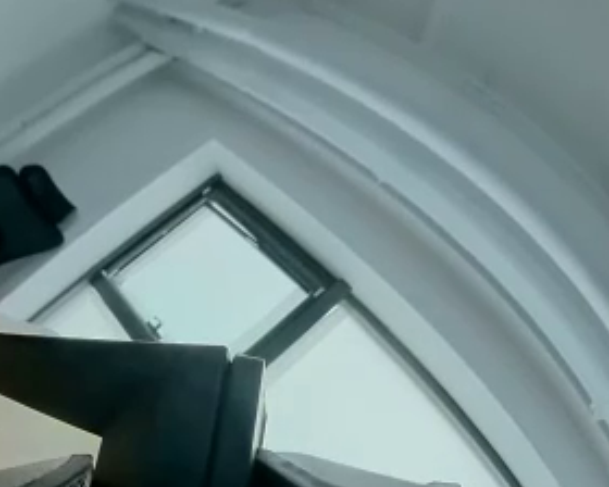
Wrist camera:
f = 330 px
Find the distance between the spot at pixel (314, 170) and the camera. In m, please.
1.64
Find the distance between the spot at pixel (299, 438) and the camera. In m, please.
1.37
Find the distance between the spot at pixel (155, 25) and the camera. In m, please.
1.66
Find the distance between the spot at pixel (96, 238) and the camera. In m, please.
1.35
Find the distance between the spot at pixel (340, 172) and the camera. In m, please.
1.64
